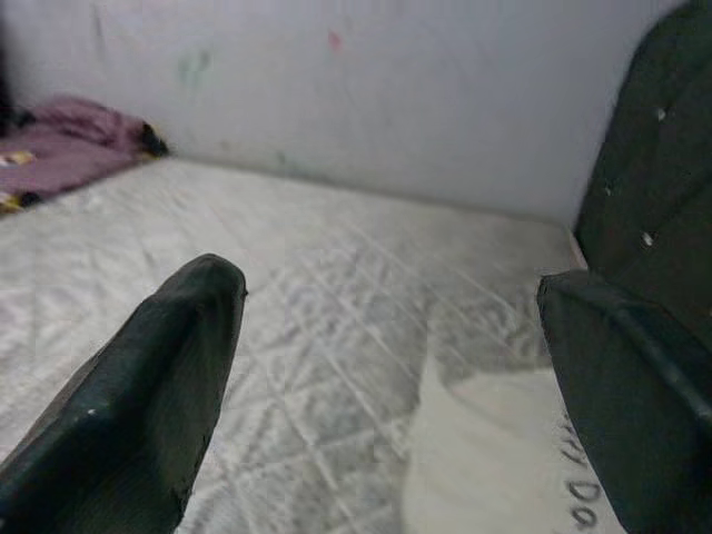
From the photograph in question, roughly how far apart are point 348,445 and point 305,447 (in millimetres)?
53

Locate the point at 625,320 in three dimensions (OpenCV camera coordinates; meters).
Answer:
(0.043, 0.009, 0.073)

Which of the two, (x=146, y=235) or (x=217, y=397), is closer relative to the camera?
(x=217, y=397)

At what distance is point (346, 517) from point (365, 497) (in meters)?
0.032

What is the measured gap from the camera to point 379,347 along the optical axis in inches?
28.46

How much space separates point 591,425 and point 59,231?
1115 mm

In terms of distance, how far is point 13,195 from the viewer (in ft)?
3.404

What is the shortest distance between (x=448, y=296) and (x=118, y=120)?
3.715 ft

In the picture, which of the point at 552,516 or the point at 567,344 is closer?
the point at 567,344

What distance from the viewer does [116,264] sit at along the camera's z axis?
2.839ft

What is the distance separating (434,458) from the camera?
16.73 inches

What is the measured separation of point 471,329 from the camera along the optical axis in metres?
0.783

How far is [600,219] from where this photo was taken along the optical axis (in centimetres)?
99.4

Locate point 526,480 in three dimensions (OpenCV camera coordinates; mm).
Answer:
(130, 170, 352)

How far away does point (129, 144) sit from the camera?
1.325m

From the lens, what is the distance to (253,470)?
1.689 feet

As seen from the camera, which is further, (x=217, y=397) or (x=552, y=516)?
(x=552, y=516)
